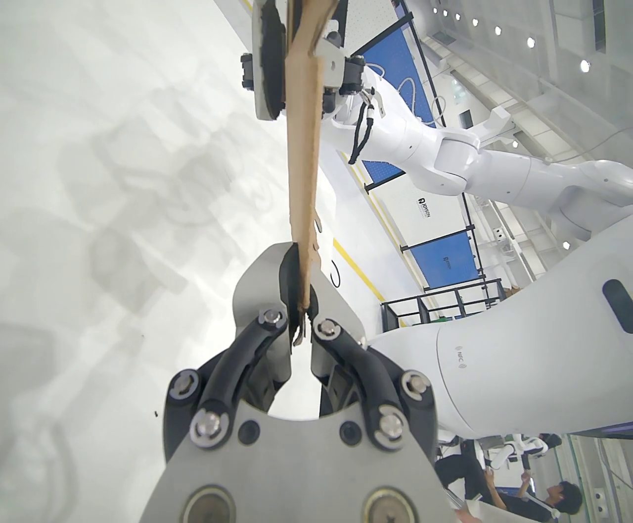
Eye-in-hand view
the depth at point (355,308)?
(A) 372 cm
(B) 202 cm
B
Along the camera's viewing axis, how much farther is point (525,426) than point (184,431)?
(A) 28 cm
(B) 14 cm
A
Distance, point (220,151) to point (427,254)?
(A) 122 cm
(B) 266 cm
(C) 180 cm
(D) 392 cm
D
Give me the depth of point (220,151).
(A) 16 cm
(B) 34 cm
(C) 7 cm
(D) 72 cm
B
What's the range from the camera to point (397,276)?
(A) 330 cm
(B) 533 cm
A
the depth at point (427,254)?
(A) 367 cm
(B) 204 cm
A
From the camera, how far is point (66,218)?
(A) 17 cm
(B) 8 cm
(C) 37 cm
A
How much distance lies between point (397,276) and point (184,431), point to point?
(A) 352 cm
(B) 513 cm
A
